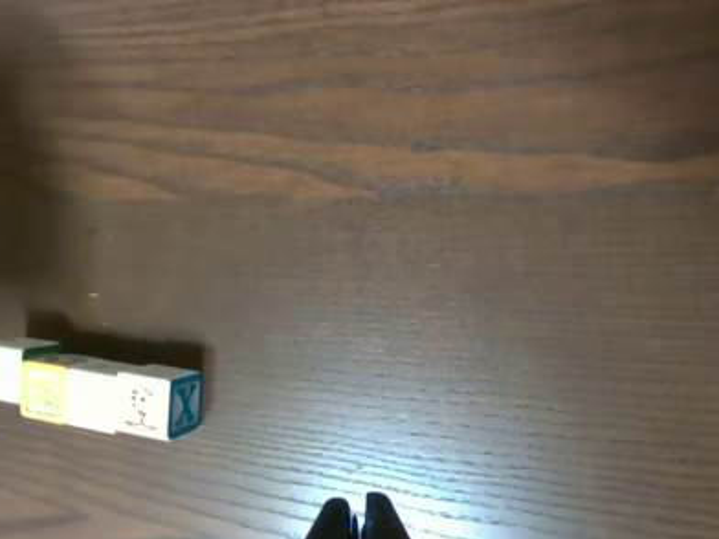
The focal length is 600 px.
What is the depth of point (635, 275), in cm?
24.3
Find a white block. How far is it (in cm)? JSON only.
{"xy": [158, 387], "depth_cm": 28.4}
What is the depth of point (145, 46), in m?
0.31
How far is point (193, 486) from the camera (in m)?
0.32
